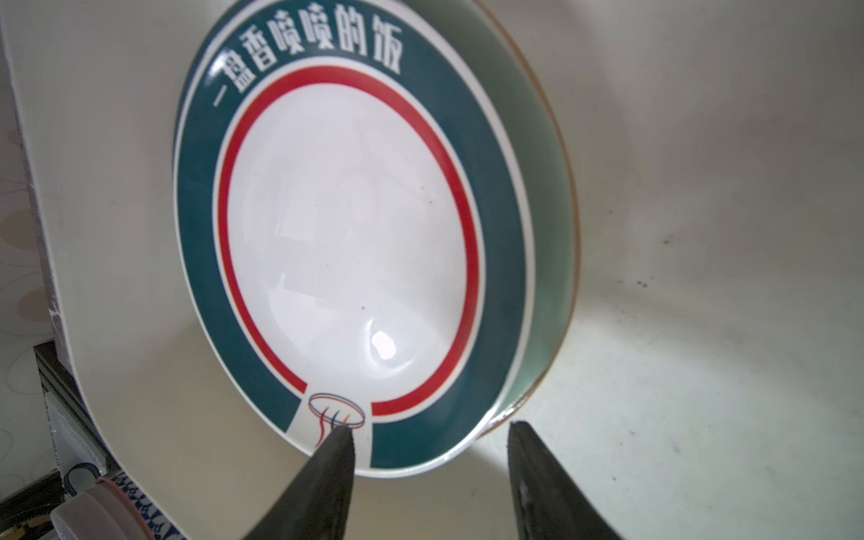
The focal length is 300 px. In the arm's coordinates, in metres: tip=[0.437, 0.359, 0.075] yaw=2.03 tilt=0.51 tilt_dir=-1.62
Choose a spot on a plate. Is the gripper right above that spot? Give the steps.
Plate: pixel (376, 210)
Spot straight below the gripper: (453, 399)
Error right in the picture ≈ -0.037 m
Error up in the picture ≈ 0.064 m
Picture right, in the arm's axes = (cos(yaw), sin(yaw)) = (cos(2.03), sin(2.03)) = (-0.443, 0.896)
Picture up, in the arm's axes = (-sin(yaw), cos(yaw)) = (-0.896, -0.443)
Move = error right * picture right + error up * picture up = -0.037 * (-0.443, 0.896) + 0.064 * (-0.896, -0.443) = (-0.041, -0.062) m
Goal = tip + move = (0.437, 0.359) + (-0.041, -0.062) = (0.396, 0.297) m
Length of the move = sqrt((-0.041)^2 + (-0.062)^2) = 0.074 m
Lined up (within 0.02 m)? 0.074 >= 0.02, so no
